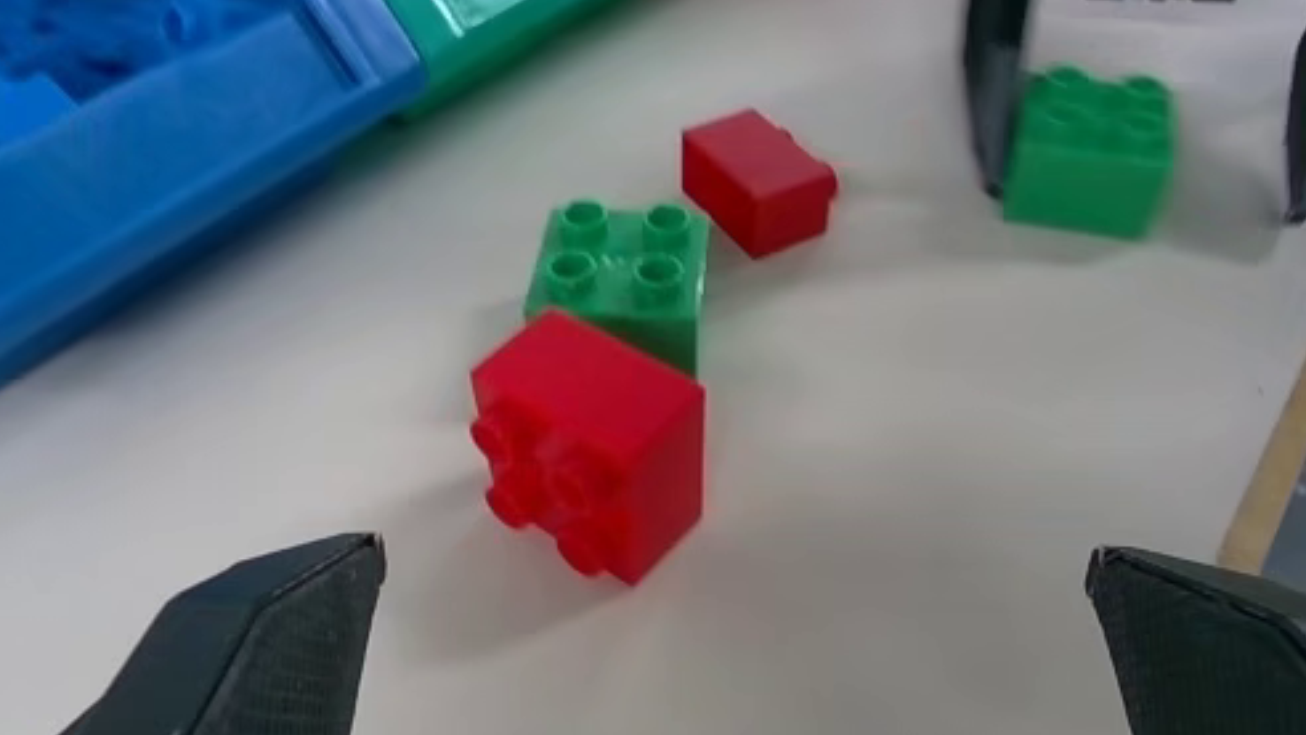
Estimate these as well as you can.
Operator: How wide should I open the fingers to get around the small green studded plastic brick near 1097,141?
Robot: The small green studded plastic brick near 1097,141: about 3.3 cm.
Operator: Looking at the picture, what's the actual width of the small red block near 590,428?
Robot: Best guess: 4.3 cm.
Operator: Looking at this photo, what's the depth of the small red block near 590,428?
Robot: Looks like 16.0 cm.
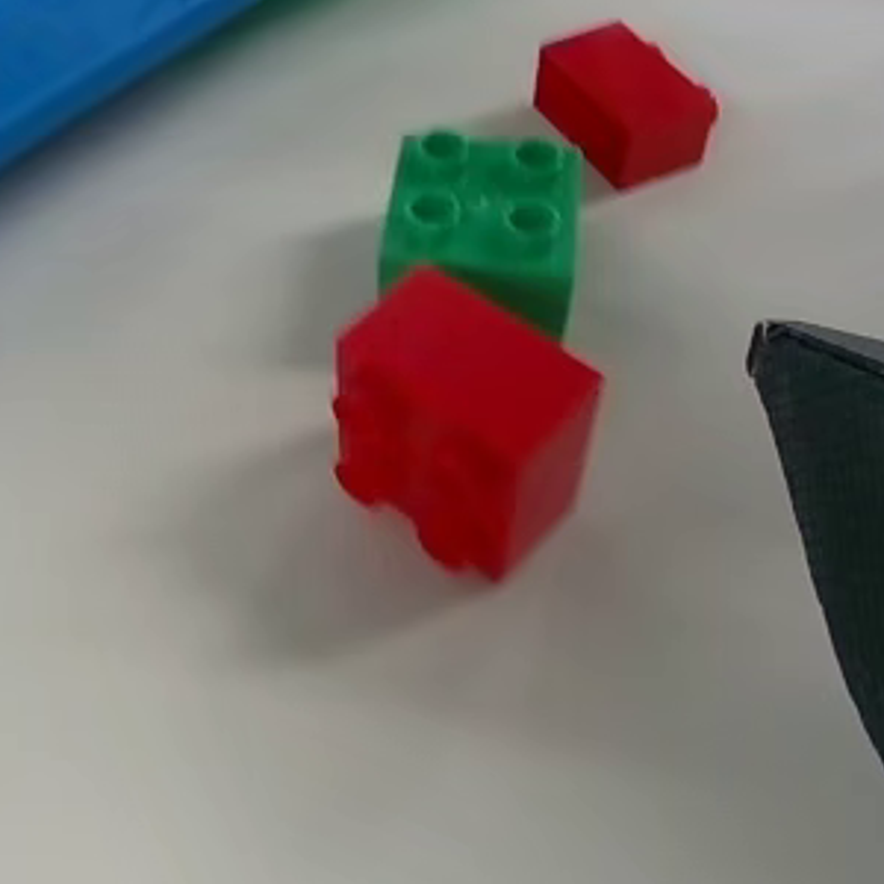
Operator: Looking at this photo, what's the depth of the small green studded plastic brick near 487,210?
Robot: Looks like 20.3 cm.
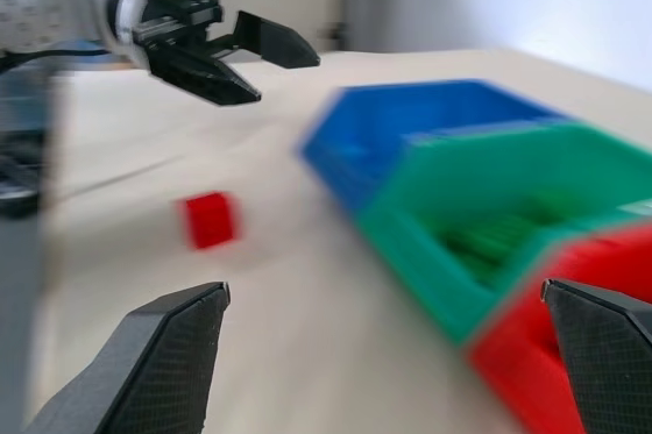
Operator: Looking at this photo, what's the depth of the small red block near 211,212?
Robot: Looks like 29.8 cm.
